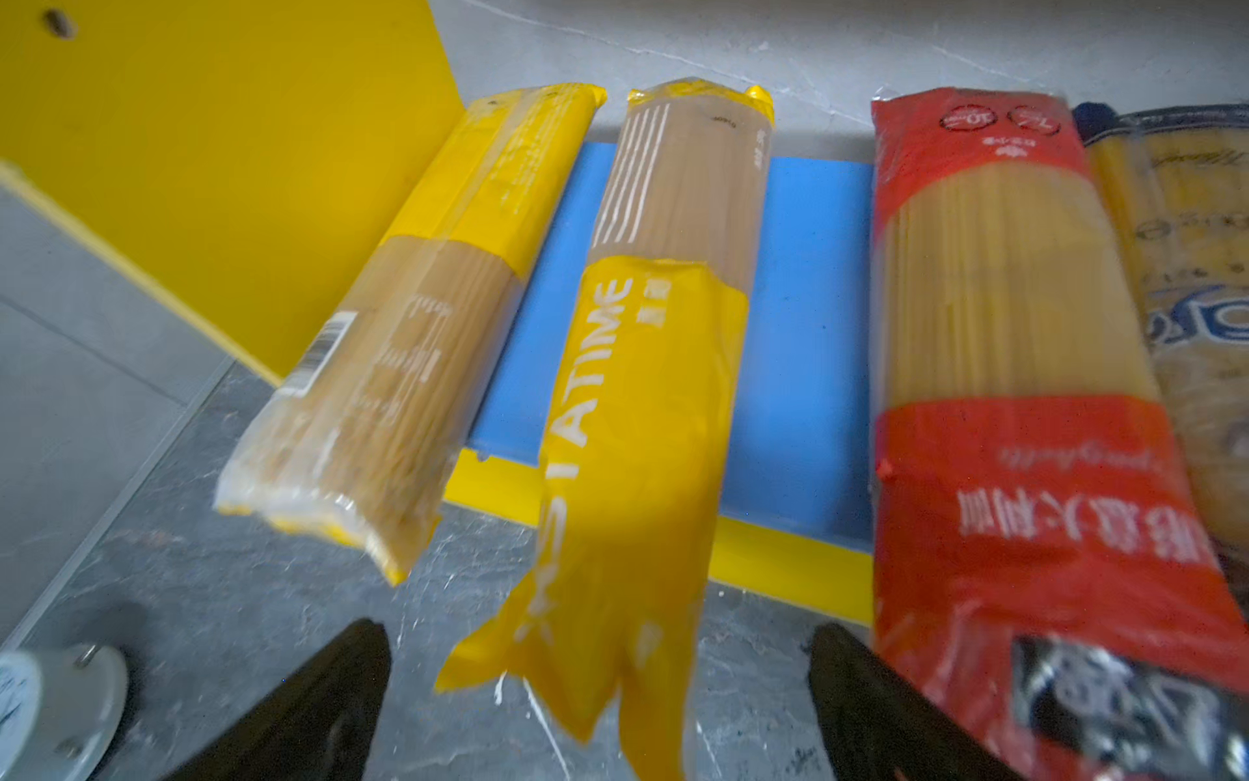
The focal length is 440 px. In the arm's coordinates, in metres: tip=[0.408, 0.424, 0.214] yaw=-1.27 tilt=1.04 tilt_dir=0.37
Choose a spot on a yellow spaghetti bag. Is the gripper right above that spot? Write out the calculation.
Yellow spaghetti bag: pixel (650, 378)
Where the gripper would land: (603, 649)
Gap right in the picture ≈ 0.018 m
Gap up in the picture ≈ 0.070 m
Picture right, in the arm's axes = (cos(yaw), sin(yaw)) = (cos(-1.27), sin(-1.27)) = (0.296, -0.955)
Picture up, in the arm's axes = (-sin(yaw), cos(yaw)) = (0.955, 0.296)
Move = gap right × picture right + gap up × picture up = 0.018 × (0.296, -0.955) + 0.070 × (0.955, 0.296) = (0.072, 0.004) m
New position = tip + move = (0.408, 0.424) + (0.072, 0.004) = (0.480, 0.428) m
Distance to move = √(0.072² + 0.004²) = 0.072 m
Lined up (within 0.02 m)? 0.072 ≥ 0.02, so no
